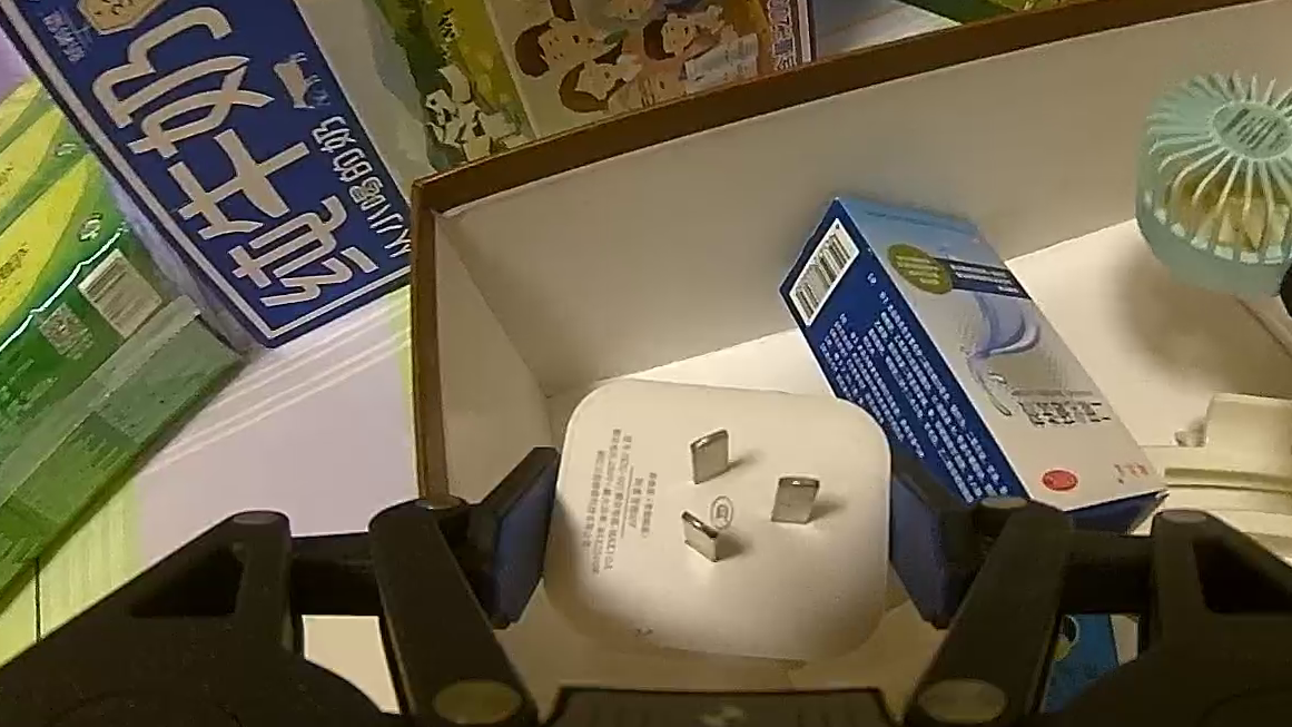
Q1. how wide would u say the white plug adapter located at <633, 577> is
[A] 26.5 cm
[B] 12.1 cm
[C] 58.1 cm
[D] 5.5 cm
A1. [D] 5.5 cm

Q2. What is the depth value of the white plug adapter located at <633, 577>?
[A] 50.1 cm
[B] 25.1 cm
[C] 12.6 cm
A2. [C] 12.6 cm

